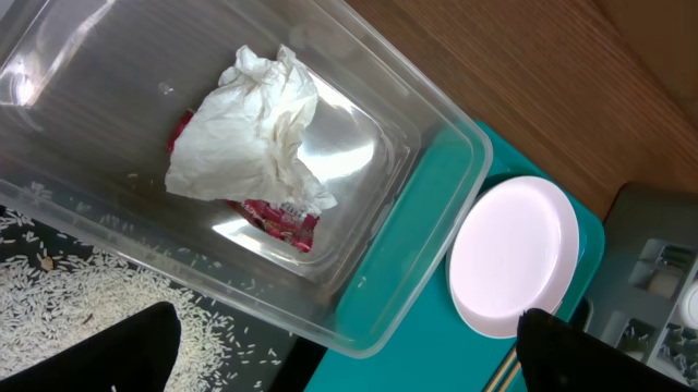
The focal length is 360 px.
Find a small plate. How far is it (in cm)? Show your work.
Position in the image: (513, 256)
Opposite edges: (477, 332), (551, 183)
Size in pixels = sqrt((551 - 477)^2 + (332 - 183)^2) = 166 px
Actual size ≈ 19.0 cm
Depth = focal length * actual size / size in pixels = 360 * 19.0 / 166 = 41.2 cm
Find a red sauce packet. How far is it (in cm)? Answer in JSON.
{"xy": [285, 222], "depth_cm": 27.5}
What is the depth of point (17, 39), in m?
0.238
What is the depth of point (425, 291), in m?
0.383
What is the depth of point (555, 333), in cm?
7.9
